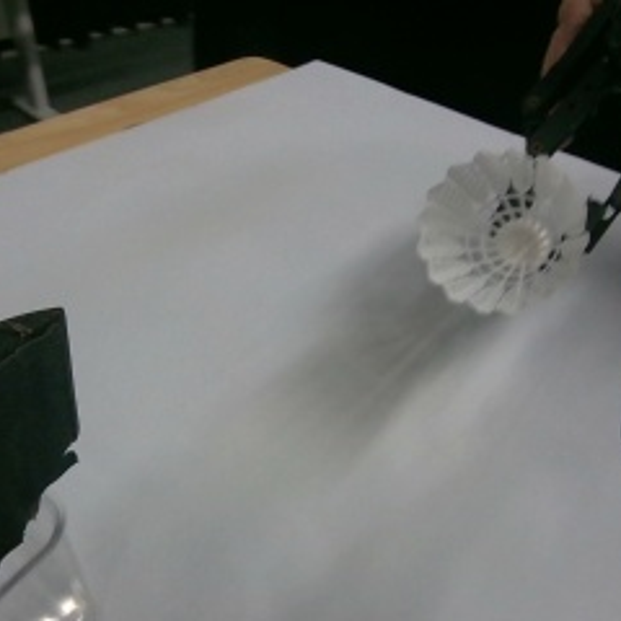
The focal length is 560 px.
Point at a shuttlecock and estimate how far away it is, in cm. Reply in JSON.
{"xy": [503, 234], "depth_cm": 24.3}
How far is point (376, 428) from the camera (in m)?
0.291
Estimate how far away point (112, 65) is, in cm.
222.5
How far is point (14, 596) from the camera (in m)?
0.214
